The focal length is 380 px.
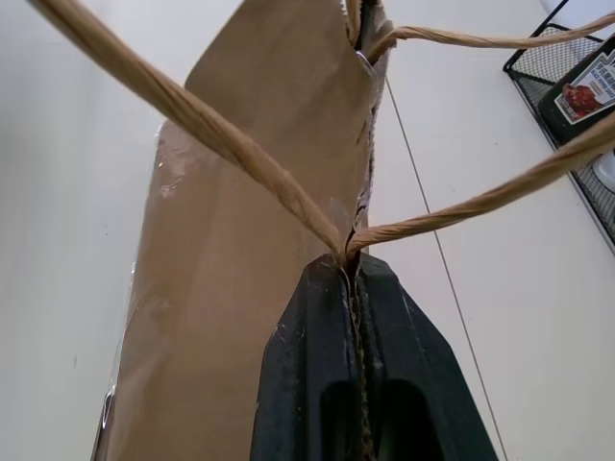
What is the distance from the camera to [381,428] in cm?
6.3

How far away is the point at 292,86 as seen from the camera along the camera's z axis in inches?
5.47

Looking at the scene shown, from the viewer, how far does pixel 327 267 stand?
83mm

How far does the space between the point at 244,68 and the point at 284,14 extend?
0.095ft

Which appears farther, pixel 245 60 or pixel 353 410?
pixel 245 60

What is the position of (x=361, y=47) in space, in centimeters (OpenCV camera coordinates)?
(1.7, -5.2, 10.8)

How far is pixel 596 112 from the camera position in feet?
1.24

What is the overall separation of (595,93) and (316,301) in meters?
0.45

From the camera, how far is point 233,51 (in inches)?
6.38

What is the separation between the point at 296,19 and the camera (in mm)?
135

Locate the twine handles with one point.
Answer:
[240, 154]

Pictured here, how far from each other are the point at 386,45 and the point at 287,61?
1.94 inches

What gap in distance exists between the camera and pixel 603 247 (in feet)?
1.21

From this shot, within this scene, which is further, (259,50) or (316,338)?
(259,50)

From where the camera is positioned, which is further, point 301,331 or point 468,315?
point 468,315

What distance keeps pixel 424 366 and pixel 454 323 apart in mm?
223

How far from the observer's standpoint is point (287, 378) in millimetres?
61

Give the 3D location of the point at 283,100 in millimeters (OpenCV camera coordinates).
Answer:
(-7, -49, 143)
